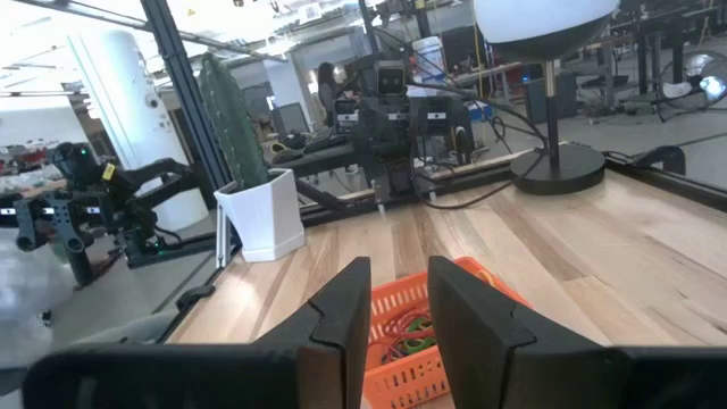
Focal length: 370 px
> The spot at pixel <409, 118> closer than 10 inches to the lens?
No.
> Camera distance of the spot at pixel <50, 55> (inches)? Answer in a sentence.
The spot at pixel <50, 55> appears at a camera distance of 151.3 inches.
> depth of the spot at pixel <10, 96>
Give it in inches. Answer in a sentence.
Along the camera's viewing axis, the spot at pixel <10, 96> is 148.5 inches out.
